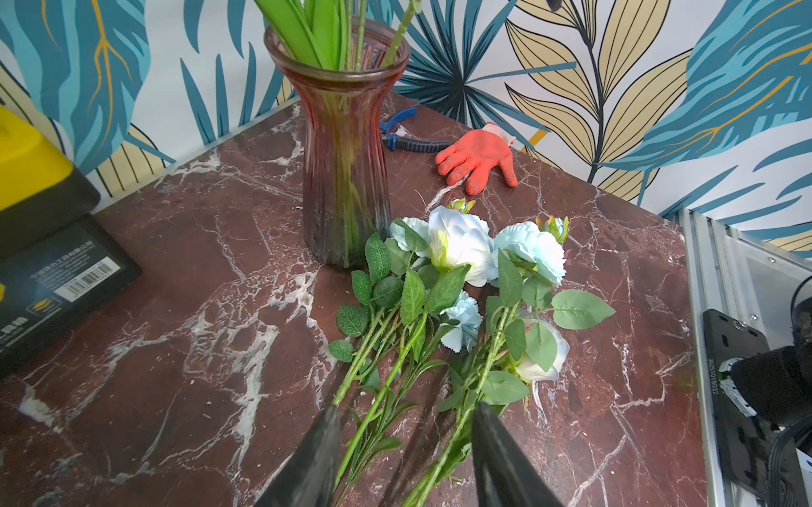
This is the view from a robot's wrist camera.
Given the white barcode sticker @ (91,277), is the vase @ (345,191) down or up from it in the picture? Up
Which sideways move, left or right, lines the gripper up with the white barcode sticker @ (91,277)? Left
If the white barcode sticker @ (91,277) were picked up and set down at the vase @ (345,191), which way would it have moved across the image: left or right? Right
To place the green stem @ (415,331) at the white barcode sticker @ (91,277), which direction across the image would it travel, left or right? Left
Up or down in the image: which way must the green stem @ (415,331) move to reach the vase @ (345,191)? Up
If the gripper moves 10 inches straight forward, do its fingertips undershoot the position level with the vase @ (345,191)? Yes or no? No
